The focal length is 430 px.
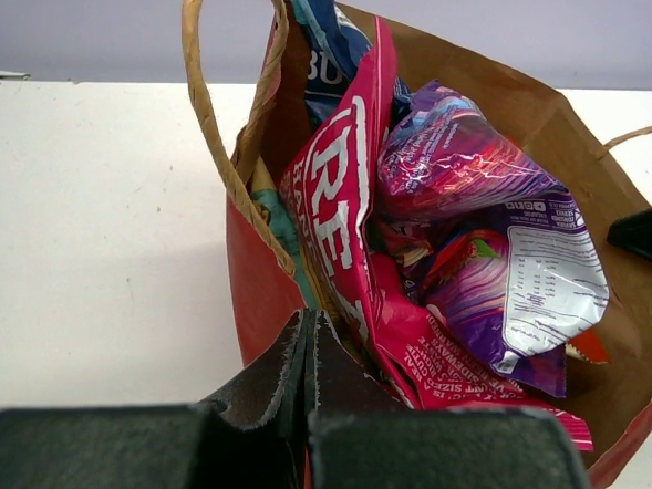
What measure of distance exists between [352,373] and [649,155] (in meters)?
0.757

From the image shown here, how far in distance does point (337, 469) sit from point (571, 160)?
297 millimetres

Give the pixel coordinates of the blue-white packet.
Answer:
[316, 23]

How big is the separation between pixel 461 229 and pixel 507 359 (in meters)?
0.054

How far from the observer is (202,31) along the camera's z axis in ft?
1.872

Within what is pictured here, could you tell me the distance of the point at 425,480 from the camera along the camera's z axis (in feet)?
0.098

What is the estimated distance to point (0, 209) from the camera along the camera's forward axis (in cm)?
45.1

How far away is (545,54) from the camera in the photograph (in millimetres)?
691

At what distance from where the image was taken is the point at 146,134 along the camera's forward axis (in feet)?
1.754

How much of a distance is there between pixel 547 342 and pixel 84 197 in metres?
0.478

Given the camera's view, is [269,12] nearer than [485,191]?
No

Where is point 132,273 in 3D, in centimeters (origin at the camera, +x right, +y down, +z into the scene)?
(-19.1, 2.9, 42.9)

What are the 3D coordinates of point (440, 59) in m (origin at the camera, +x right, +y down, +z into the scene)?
(0.075, -0.122, 0.279)

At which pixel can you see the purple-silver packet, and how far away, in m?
(528,267), 0.158 m

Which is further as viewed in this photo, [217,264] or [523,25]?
[523,25]

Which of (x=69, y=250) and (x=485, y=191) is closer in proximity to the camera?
(x=485, y=191)

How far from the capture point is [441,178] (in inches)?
5.60

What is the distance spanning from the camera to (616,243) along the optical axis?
0.780ft

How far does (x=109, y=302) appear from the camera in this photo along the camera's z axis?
410 millimetres

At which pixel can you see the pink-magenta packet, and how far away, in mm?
[345, 211], 142 mm
